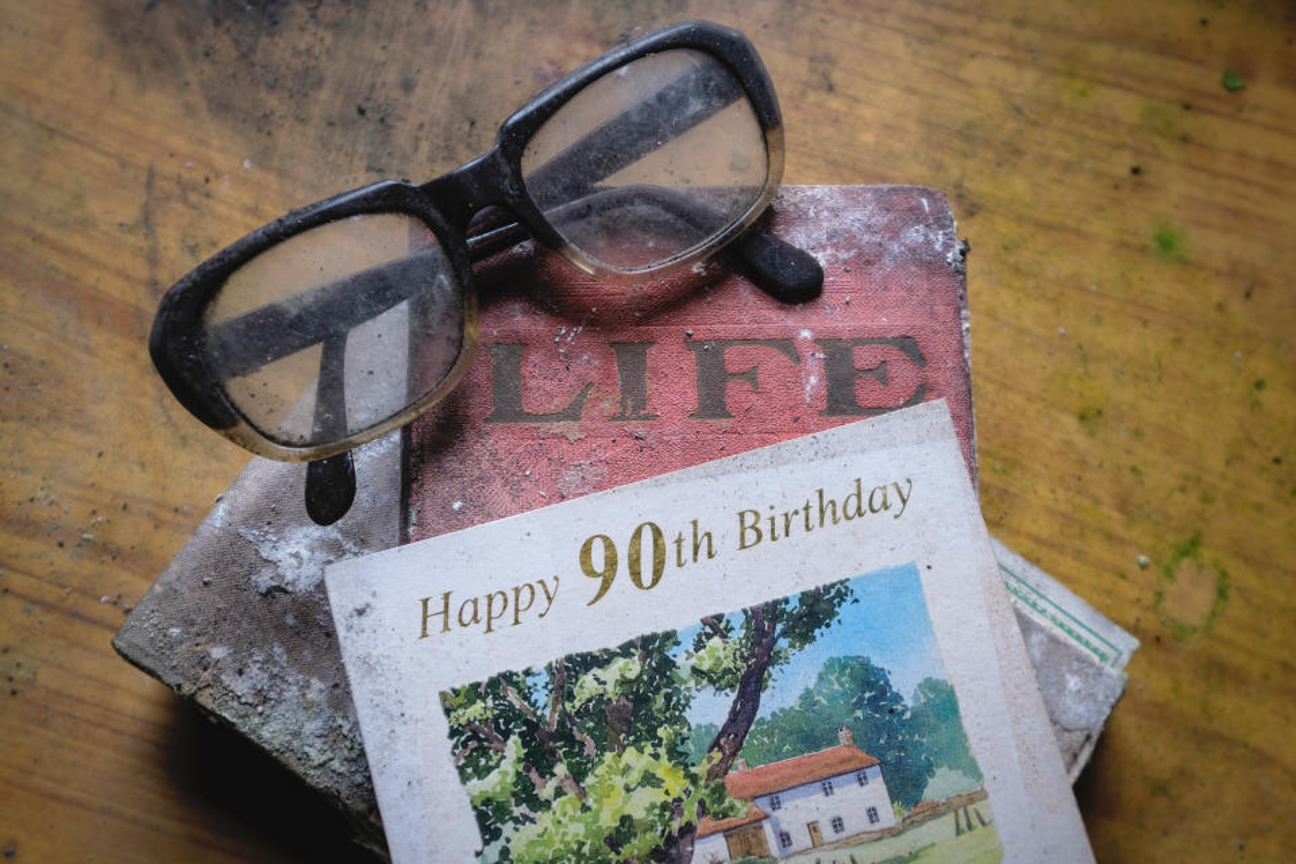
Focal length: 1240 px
Input: Is the eyeglasses at 415,249 or is the spot at 871,16 the farther one from the camera?
Output: The farther one is the spot at 871,16.
Input: Depth estimate for the black eyeglass frame at 451,232, please.
Output: It's roughly 26.0 centimetres from the lens.
Input: what is distance of the spot at 50,393 to the camera
Output: It's about 29.1 centimetres away.
